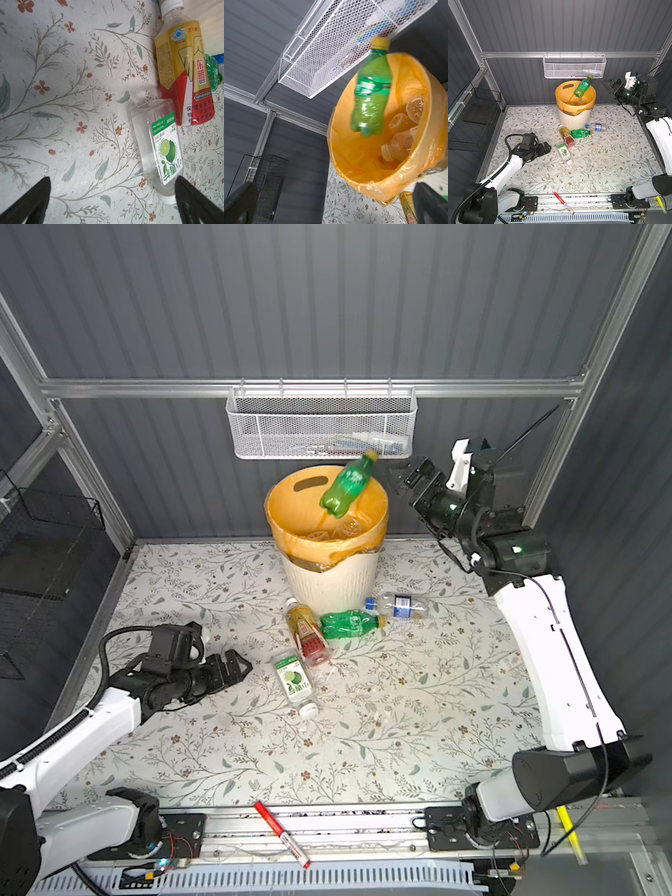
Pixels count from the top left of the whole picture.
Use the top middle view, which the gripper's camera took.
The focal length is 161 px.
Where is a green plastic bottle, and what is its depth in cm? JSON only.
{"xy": [371, 93], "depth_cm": 32.7}
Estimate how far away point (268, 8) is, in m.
0.410
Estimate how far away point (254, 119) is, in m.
0.796
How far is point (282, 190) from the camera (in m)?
0.767
